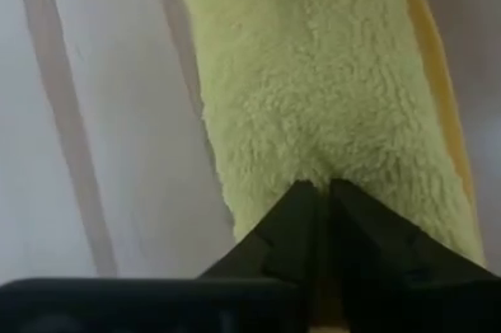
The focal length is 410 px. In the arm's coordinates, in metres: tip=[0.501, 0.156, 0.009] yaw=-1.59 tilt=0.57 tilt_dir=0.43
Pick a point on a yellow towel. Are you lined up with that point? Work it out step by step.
Yellow towel: at (323, 112)
Where the gripper would land: (327, 192)
Offset right in the image ≈ 0.003 m
Offset up in the image ≈ 0.021 m
Image right, in the arm's axes = (cos(yaw), sin(yaw)) = (cos(-1.59), sin(-1.59)) = (-0.019, -1.000)
Image up, in the arm's axes = (-sin(yaw), cos(yaw)) = (1.000, -0.019)
Move = offset right × image right + offset up × image up = 0.003 × (-0.019, -1.000) + 0.021 × (1.000, -0.019) = (0.021, -0.003) m
New position = tip + move = (0.501, 0.156) + (0.021, -0.003) = (0.522, 0.153) m
Distance to move = √(0.021² + (-0.003)²) = 0.021 m
Lined up (within 0.02 m)? 0.021 ≥ 0.02, so no
